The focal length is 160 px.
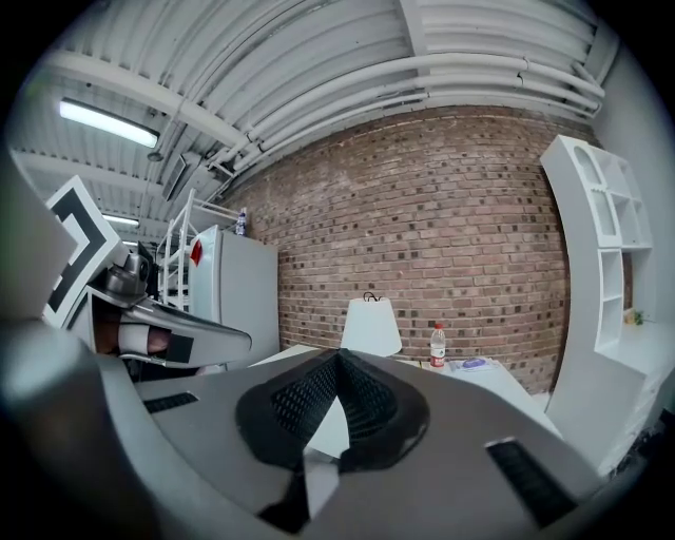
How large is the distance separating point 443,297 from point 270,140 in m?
1.861

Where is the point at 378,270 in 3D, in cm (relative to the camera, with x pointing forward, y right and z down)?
(97.7, 24.7, 0.2)

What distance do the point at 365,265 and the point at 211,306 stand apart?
96.4cm

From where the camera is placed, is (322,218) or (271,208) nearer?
(322,218)

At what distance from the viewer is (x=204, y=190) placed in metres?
1.751

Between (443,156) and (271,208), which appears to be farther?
(271,208)

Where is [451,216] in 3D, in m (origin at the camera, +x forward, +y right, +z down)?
(0.797, 0.667, -0.316)

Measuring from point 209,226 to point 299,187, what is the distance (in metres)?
1.139

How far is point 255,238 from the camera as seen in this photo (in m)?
1.526

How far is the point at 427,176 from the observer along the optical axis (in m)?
0.858

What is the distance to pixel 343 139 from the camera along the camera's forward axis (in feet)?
3.752

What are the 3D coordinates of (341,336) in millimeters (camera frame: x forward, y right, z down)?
(1052, 18, 462)

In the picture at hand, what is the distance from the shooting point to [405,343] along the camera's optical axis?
87.2 centimetres

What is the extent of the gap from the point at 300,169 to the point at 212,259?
3.627 feet

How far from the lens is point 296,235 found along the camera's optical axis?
1278 mm

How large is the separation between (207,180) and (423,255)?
257.7 centimetres

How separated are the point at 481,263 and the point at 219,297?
59.37 inches

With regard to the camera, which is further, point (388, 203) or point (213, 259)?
point (388, 203)

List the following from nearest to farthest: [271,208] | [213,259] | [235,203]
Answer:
[213,259] < [271,208] < [235,203]

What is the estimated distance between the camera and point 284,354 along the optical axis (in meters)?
0.849

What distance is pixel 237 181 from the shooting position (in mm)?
1795

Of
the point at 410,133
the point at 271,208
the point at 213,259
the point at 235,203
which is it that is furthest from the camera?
the point at 235,203

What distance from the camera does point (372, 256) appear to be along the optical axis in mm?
997
